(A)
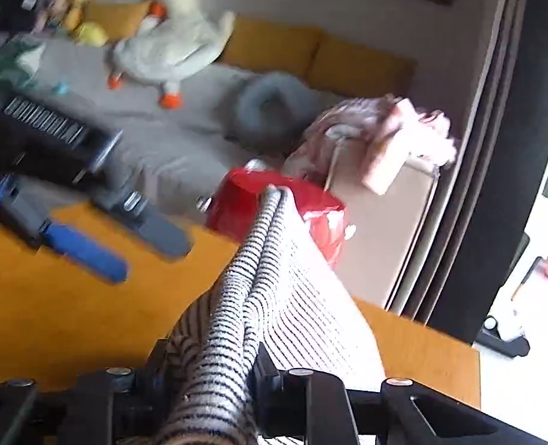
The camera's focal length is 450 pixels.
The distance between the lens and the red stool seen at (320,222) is 76 centimeters.
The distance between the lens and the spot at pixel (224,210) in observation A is 77 centimeters.
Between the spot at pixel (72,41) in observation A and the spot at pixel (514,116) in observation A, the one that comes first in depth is the spot at pixel (514,116) in observation A.
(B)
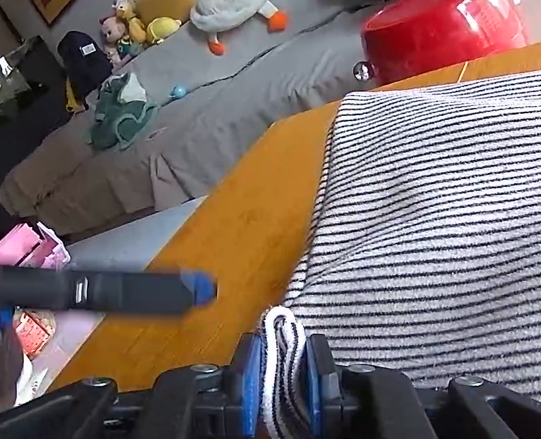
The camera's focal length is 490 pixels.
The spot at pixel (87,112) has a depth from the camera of 251 centimeters.
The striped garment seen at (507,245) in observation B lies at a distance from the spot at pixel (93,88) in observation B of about 269 centimeters.
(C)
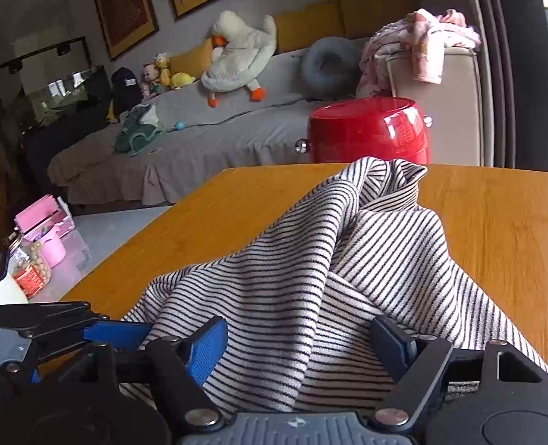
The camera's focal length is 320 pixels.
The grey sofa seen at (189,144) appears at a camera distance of 136 centimeters.
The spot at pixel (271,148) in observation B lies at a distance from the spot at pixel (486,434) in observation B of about 50 centimeters.
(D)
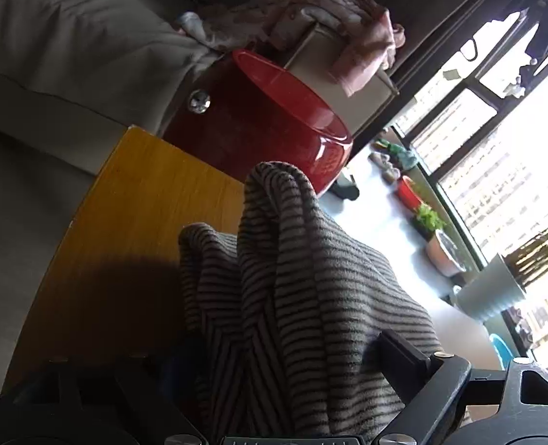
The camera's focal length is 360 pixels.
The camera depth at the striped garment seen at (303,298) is 12 centimeters.
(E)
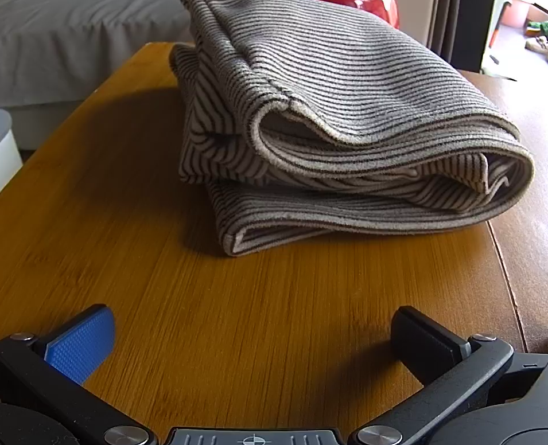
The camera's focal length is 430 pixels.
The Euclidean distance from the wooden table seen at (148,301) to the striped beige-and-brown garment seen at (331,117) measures 10 centimeters.
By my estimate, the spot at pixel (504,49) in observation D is 265 centimeters from the camera.
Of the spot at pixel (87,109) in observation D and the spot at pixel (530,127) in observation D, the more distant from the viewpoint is the spot at pixel (530,127) in observation D.
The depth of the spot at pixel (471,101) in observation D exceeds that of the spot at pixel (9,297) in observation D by 240 centimeters.
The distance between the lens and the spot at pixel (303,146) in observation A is 115 centimeters.
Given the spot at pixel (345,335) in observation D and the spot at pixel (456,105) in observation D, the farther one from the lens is the spot at pixel (456,105) in observation D.
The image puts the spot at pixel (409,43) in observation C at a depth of 68 centimeters.
